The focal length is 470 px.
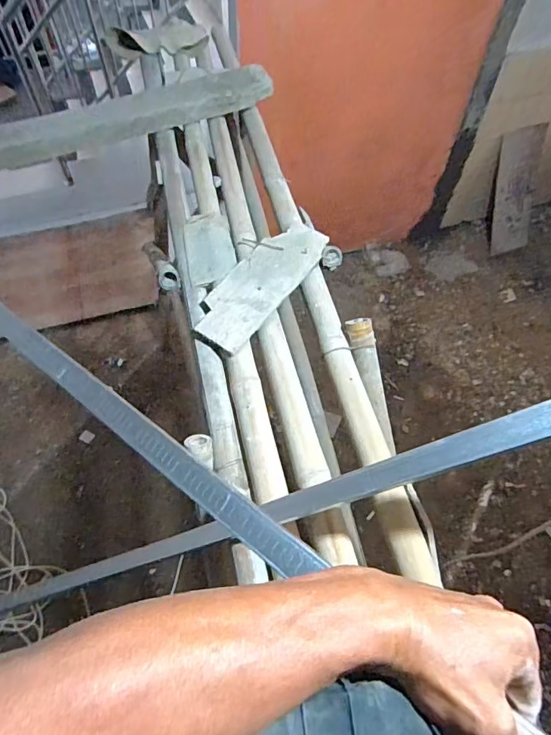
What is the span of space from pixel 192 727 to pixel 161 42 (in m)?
1.778

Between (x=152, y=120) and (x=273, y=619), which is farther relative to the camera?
(x=152, y=120)

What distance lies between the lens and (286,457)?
31.04 inches

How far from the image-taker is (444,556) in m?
2.205

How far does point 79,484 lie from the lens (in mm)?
2447

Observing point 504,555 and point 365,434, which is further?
point 504,555

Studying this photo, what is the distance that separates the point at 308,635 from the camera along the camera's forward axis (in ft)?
0.749

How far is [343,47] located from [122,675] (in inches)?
112.93

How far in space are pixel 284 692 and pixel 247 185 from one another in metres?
1.556

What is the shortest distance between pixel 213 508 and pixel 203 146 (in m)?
1.121

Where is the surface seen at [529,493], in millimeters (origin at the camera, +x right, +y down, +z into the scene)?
(1287, 637, 2372)

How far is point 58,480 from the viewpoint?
2.429 m

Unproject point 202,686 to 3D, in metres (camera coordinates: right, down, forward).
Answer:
(-0.030, 0.132, 0.193)

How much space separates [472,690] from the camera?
0.245 m

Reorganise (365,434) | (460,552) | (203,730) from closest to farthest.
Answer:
(203,730) < (365,434) < (460,552)

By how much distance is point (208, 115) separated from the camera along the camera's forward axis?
1.269 m

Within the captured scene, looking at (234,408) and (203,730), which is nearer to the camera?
(203,730)

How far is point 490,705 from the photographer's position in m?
0.241

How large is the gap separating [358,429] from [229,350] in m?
0.275

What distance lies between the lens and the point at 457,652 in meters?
0.254

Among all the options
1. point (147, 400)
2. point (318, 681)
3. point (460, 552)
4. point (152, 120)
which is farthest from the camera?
point (147, 400)

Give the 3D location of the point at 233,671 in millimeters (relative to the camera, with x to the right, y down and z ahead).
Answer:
(-18, 132, 202)

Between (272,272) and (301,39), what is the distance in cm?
200.6
